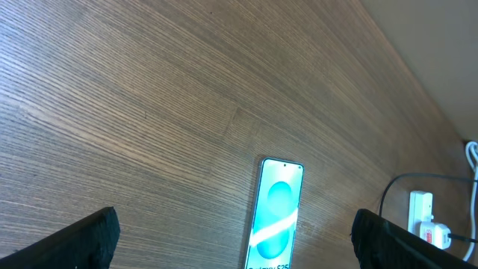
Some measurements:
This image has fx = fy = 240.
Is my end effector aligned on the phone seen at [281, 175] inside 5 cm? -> no
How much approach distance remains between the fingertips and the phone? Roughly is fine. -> 18 cm
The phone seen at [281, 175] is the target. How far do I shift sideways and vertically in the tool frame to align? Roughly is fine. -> right 5 cm; down 10 cm
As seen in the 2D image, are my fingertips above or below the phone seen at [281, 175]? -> below
